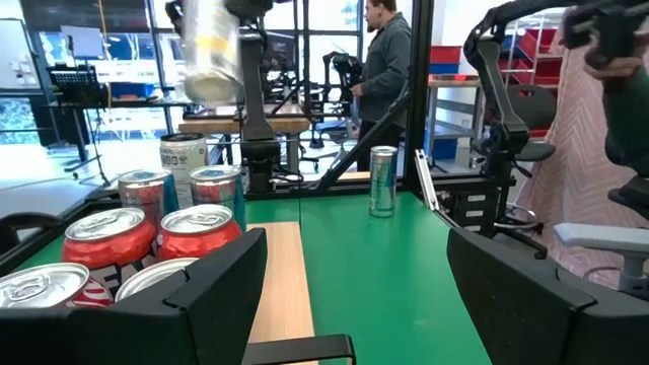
Operator: From the camera's viewpoint, would 'go left of the red Coke can near <57, 284>' be a good hint for finding the blue can near <215, 180>?
Robot: No.
Operator: Which answer, right or left, is the mistaken side of the gripper where the blue can near <215, 180> sits in the camera view?
Robot: Right.
Operator: Taking image rows numbered from the top, is the row of the blue can near <215, 180> minus the row of the red Coke can near <57, 284> negative or positive?
Robot: Negative.
Operator: Which wording, closer to or farther from, turns 'the tall white can near <184, 146> is ___ the lens than the red Coke can near <57, 284>' into a correct statement?
Robot: Farther from.
Operator: If the gripper's lateral error is its position minus the red Coke can near <57, 284>'s, with leftward positive in the camera view, is that error negative or positive?
Robot: Negative.
Operator: Which would a lidar pulse from the camera bounce back from sooner: the red Coke can near <57, 284> or the tall white can near <184, 146>?
Robot: The red Coke can.
